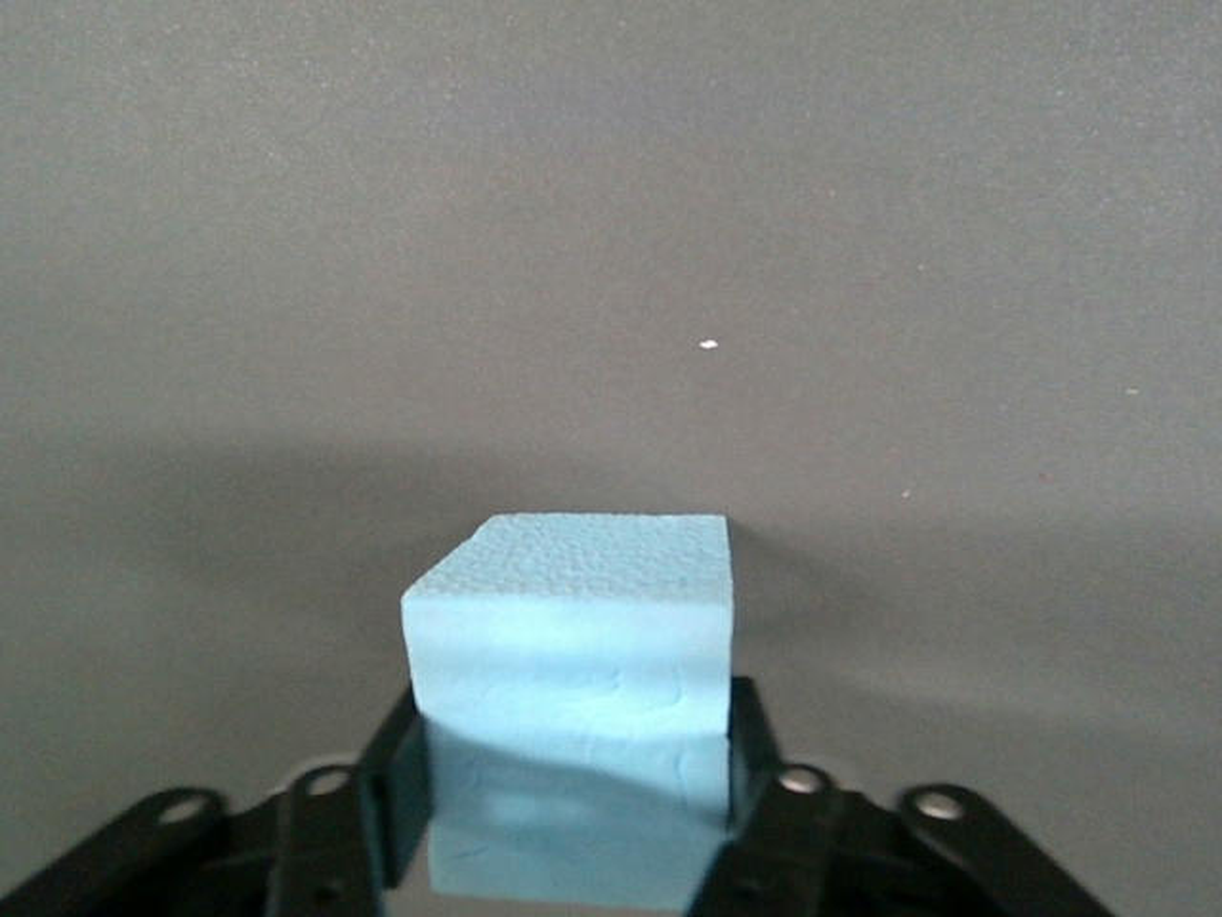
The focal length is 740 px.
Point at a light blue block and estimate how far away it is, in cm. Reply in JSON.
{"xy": [569, 635], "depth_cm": 13.2}
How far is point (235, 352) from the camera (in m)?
0.189
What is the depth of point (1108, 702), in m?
0.182
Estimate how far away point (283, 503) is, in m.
0.196
